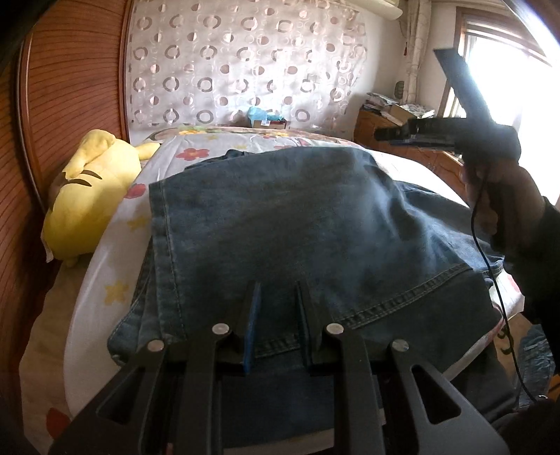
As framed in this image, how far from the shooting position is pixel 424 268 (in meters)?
0.161

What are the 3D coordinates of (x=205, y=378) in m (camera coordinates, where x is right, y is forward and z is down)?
(-0.022, 0.049, 0.045)

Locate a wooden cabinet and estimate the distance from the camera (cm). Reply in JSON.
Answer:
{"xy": [366, 125], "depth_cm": 194.7}

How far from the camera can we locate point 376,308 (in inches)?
5.24

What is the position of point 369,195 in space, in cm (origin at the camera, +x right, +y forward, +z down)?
(9.1, 20.3, -3.3)

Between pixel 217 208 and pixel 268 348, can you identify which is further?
pixel 217 208

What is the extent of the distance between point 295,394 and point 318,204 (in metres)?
0.145

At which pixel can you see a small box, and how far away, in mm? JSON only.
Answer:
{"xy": [268, 122], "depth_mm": 1741}

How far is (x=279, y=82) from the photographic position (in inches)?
66.00

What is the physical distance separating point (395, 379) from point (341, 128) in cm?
238.6

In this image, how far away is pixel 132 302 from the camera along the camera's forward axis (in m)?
0.120

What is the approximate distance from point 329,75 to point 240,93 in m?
0.876

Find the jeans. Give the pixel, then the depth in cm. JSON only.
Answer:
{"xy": [280, 224], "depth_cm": 16.6}

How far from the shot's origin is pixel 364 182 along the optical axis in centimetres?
21.4

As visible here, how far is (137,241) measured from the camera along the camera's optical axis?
0.164m

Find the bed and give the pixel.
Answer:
(87,315)

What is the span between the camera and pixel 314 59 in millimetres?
1537

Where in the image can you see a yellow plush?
(87, 196)

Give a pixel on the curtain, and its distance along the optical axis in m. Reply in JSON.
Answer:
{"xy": [245, 62], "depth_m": 1.473}

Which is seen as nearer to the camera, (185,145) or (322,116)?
(185,145)

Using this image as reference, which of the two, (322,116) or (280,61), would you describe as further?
(322,116)

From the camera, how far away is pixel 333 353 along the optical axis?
6.7 cm
